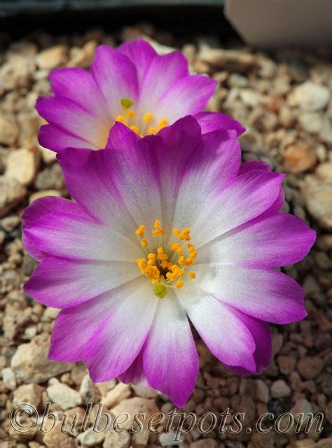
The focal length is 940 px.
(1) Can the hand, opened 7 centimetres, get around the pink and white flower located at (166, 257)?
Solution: Yes
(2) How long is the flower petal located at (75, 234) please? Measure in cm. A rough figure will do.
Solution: 2 centimetres
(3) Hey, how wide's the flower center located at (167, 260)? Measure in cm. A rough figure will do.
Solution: 1 centimetre
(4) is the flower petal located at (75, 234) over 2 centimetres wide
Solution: No
